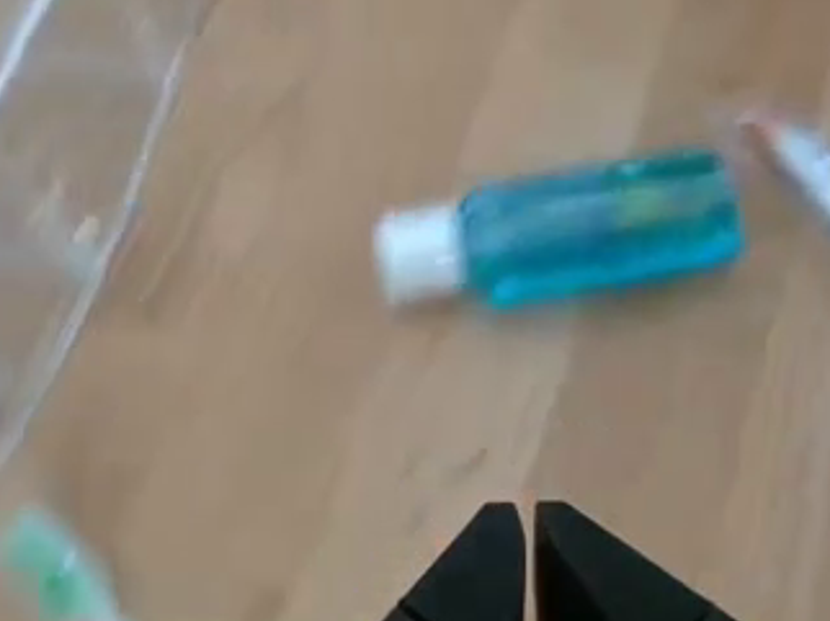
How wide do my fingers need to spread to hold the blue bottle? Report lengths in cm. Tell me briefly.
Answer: For the blue bottle, the width is 3.1 centimetres.
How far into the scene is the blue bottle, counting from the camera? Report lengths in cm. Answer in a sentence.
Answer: The camera is separated from the blue bottle by 20.5 centimetres.
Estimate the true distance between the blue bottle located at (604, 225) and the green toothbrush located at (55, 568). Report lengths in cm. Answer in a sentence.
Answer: A straight line from the blue bottle located at (604, 225) to the green toothbrush located at (55, 568) would be 15.7 centimetres long.
